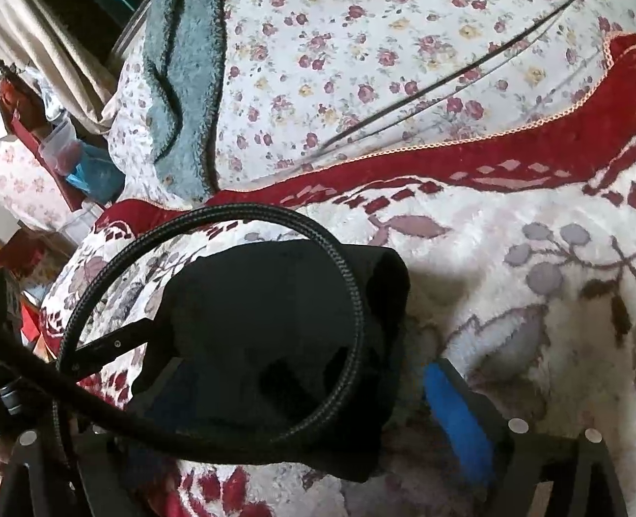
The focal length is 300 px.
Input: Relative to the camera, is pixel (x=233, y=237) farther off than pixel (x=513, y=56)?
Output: yes
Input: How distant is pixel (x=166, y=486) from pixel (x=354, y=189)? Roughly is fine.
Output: Around 15 inches, point to point.
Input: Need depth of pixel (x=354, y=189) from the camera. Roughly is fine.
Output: Roughly 14 inches from the viewpoint.
